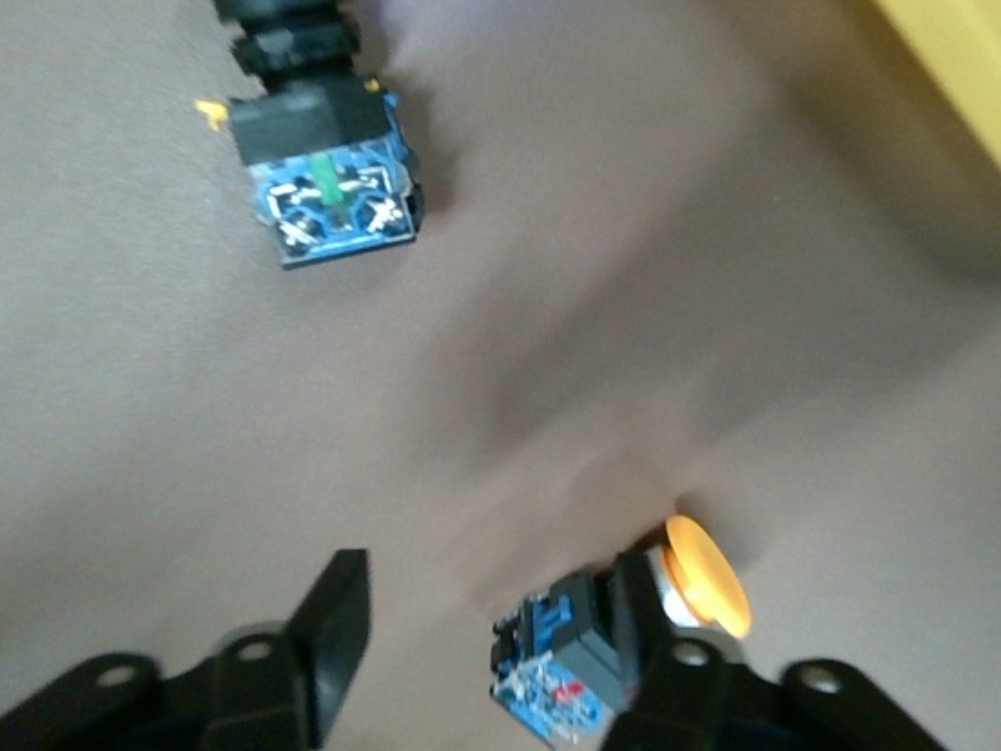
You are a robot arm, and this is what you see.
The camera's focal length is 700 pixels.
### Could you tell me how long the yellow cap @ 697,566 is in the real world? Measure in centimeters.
4

